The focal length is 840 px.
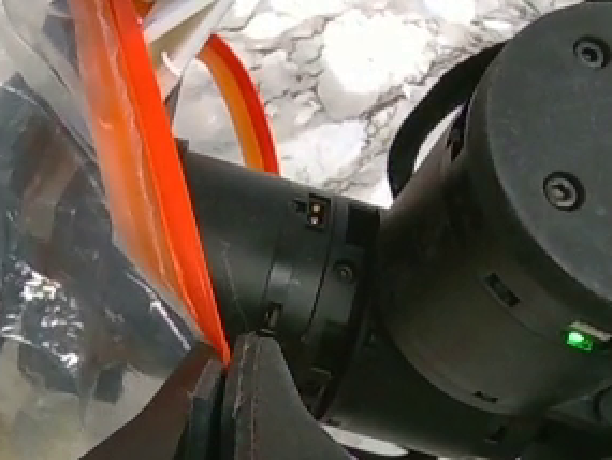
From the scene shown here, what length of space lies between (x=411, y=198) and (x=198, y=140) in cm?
21.5

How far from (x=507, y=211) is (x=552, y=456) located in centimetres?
9.9

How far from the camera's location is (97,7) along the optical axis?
6.46 inches

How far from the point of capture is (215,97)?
36.7 centimetres

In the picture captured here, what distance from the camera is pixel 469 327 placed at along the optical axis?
0.477ft

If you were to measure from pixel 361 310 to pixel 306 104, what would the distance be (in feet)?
0.728

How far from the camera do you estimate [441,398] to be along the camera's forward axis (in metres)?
0.189

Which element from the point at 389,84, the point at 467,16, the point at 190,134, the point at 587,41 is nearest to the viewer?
the point at 587,41

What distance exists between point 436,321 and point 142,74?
0.238 feet

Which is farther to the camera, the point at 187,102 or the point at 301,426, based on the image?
the point at 187,102

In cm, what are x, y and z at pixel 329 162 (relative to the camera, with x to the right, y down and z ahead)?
(1.0, -3.1, 38.5)

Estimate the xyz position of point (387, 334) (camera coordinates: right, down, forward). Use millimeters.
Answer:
(17, 22, 179)

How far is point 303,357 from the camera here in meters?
0.183

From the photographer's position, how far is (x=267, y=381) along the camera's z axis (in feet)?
0.383

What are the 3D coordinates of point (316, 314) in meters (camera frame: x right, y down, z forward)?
(0.002, 0.018, 0.180)

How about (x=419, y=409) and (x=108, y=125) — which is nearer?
(x=108, y=125)

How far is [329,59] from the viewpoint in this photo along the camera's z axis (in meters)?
0.403

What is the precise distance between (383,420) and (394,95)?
24.8 cm

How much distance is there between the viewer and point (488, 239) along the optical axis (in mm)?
128

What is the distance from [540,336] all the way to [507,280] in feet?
0.041

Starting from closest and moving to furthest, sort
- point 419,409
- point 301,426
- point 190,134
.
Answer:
point 301,426, point 419,409, point 190,134

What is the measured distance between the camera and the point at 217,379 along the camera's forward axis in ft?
0.395
